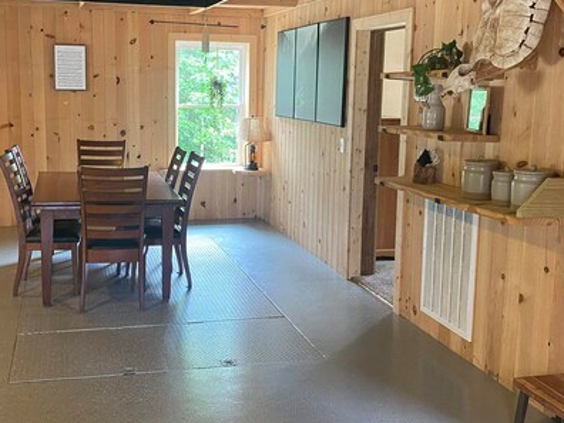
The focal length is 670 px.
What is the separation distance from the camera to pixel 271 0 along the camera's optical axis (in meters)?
5.91

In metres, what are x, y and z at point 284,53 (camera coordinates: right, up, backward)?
(0.02, 1.52, -6.34)

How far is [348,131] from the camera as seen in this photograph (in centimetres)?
512

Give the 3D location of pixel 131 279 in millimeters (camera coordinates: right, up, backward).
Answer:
(-1142, -517, -5047)

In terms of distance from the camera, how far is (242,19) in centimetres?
704

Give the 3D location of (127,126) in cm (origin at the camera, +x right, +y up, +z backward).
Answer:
(-164, 91, -695)

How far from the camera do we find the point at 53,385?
3.33 meters

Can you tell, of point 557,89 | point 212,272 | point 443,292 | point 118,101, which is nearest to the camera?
point 557,89

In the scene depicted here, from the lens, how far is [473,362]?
3743 mm

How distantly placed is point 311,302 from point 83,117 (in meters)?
3.45

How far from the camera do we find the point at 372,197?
16.8 ft

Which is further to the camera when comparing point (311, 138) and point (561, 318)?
point (311, 138)

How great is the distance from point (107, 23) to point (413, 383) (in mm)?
4872

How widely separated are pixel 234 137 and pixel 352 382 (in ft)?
14.2

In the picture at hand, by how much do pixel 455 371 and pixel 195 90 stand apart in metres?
4.51

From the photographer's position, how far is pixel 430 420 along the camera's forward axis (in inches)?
124

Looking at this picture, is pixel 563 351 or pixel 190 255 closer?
pixel 563 351

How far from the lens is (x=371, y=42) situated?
485 cm

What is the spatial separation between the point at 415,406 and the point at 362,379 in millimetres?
345

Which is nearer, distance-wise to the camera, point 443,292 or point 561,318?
point 561,318

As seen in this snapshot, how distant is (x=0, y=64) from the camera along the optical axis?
21.0ft

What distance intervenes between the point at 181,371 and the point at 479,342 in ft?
5.23

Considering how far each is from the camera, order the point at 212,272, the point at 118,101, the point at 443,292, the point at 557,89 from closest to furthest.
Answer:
the point at 557,89 → the point at 443,292 → the point at 212,272 → the point at 118,101
